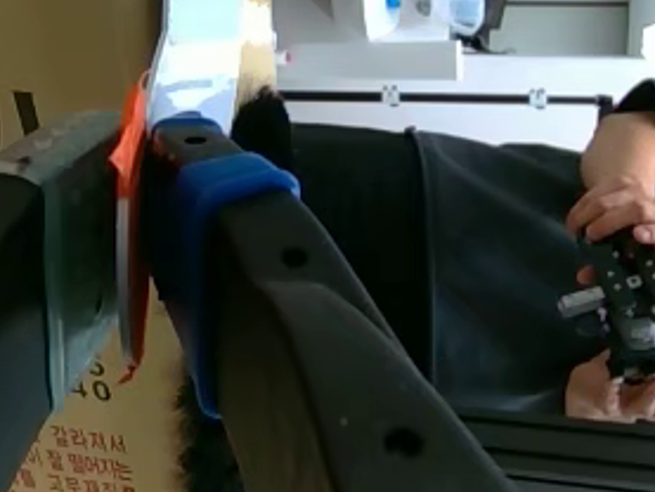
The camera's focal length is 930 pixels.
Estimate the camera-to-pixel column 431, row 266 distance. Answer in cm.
102.7 centimetres
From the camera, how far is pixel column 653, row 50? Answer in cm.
311.1 centimetres
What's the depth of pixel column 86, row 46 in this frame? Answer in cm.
12.4 centimetres
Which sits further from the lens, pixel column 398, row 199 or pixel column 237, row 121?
Pixel column 398, row 199
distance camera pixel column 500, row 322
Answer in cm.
103.0 centimetres
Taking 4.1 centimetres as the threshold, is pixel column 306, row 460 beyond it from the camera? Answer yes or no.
Yes
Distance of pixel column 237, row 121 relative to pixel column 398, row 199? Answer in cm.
86.9 centimetres
